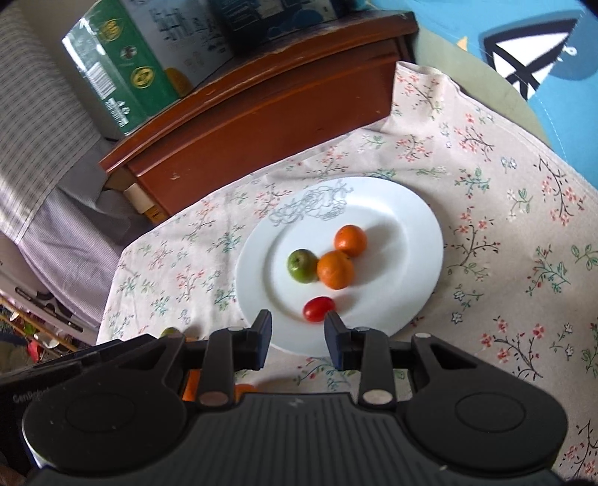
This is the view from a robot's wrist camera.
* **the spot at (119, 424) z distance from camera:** 41 mm
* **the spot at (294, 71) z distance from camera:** 293 mm
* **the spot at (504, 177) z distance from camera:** 200 mm
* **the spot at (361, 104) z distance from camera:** 334 mm
